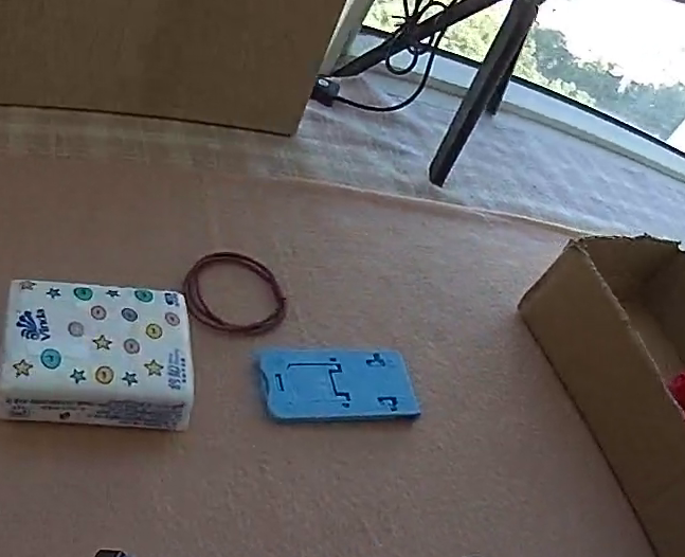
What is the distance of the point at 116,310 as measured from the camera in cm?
24.5

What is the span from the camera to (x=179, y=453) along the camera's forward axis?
24.6cm

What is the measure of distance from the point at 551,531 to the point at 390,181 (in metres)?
0.257

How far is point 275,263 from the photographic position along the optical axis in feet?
1.132

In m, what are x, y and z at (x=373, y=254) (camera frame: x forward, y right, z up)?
(0.385, 0.018, 0.014)

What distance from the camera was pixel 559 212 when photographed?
0.552 meters

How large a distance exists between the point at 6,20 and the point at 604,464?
1.406 ft

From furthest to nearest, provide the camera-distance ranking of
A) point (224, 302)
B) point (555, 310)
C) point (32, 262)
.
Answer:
point (555, 310), point (224, 302), point (32, 262)

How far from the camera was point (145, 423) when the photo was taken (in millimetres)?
241

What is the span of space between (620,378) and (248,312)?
0.692 ft

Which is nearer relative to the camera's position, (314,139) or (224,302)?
(224,302)

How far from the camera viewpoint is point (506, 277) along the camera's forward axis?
0.435 metres

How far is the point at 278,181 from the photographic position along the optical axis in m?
0.391

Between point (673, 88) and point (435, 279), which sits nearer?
point (435, 279)

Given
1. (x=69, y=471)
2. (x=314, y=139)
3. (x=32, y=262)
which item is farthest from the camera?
(x=314, y=139)

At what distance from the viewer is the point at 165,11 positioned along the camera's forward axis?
35.1cm

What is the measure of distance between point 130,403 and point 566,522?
0.228 metres

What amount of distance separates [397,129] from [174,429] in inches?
13.36

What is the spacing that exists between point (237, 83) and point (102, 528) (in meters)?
0.286

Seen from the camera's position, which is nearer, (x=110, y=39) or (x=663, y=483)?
(x=663, y=483)

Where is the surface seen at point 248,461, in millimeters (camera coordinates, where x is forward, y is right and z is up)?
(257, -38, -74)

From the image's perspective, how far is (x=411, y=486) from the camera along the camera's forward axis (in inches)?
11.16

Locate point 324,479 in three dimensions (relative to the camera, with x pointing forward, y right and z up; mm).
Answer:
(267, -7, -84)
